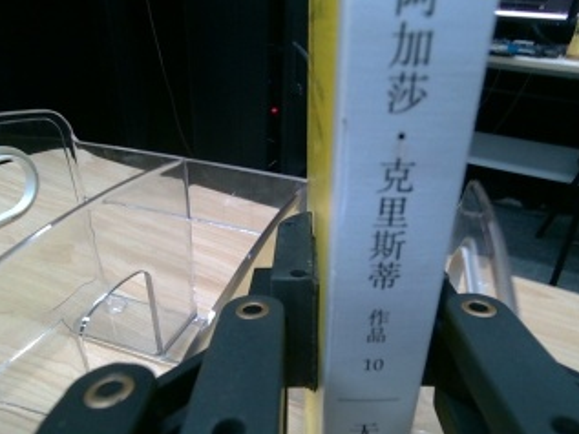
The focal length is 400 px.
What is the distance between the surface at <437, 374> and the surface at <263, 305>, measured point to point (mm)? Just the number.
35
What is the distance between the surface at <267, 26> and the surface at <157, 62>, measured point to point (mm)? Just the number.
431
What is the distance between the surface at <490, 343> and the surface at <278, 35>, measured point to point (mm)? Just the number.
1640
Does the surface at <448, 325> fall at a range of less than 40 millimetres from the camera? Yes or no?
no
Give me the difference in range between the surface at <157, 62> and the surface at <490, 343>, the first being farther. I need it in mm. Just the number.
1443
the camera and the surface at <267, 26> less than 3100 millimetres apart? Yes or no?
yes
